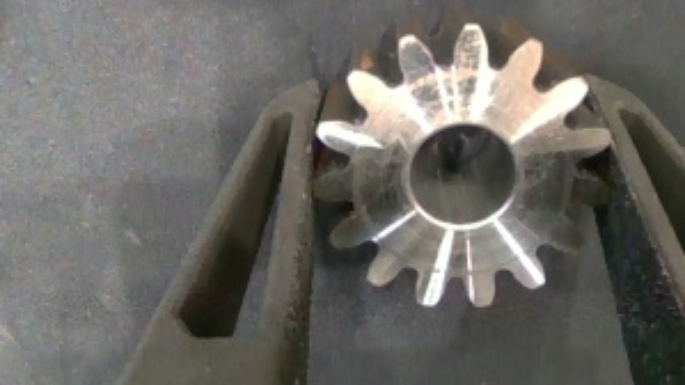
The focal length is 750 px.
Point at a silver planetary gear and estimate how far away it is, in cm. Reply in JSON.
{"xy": [463, 150], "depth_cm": 10.8}
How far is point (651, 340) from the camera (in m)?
0.087
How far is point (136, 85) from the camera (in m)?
0.124
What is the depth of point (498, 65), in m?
0.105
